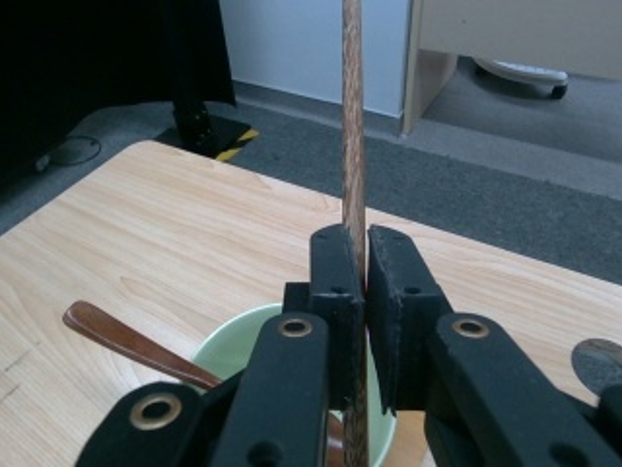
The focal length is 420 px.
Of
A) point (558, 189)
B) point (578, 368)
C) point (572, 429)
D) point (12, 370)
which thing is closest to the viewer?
point (572, 429)

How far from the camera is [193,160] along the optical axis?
0.512 metres

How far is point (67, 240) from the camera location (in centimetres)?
42.9

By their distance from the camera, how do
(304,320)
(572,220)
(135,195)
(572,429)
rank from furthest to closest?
(572,220) → (135,195) → (304,320) → (572,429)

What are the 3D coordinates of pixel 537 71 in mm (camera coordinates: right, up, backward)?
(890, 638, -1630)

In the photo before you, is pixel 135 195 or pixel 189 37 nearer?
pixel 135 195

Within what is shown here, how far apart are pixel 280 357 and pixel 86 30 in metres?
1.668

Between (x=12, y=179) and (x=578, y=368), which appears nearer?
(x=578, y=368)

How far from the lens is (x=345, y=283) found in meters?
0.080

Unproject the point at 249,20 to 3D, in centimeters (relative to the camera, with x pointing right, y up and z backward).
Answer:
(-23.0, 80.2, -158.8)

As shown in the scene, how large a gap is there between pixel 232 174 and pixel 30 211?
1277 mm

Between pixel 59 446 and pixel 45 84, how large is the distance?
141.8 cm

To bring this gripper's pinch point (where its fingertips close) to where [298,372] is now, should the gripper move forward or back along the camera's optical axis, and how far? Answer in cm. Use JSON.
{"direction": "back", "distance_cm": 5.3}

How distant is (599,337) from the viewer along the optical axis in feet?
1.026

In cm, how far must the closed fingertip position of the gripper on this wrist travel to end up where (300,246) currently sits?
28.9

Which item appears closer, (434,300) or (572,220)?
(434,300)

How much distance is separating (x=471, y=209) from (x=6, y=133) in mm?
1460

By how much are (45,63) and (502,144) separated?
1.542m

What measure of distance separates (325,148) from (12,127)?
3.323 feet

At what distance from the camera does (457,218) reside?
1.252m

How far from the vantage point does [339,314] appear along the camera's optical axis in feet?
0.251

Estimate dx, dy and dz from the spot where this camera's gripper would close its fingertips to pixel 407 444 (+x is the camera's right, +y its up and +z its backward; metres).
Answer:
(0.051, -0.129, -0.157)

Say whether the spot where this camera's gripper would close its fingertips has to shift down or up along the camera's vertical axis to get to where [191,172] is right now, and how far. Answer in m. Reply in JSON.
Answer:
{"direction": "up", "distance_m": 0.078}

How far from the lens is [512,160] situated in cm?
142.4

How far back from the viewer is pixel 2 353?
1.122 ft

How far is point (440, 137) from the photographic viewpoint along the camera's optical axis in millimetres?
1549

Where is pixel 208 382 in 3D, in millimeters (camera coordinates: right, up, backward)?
(-58, -84, -240)
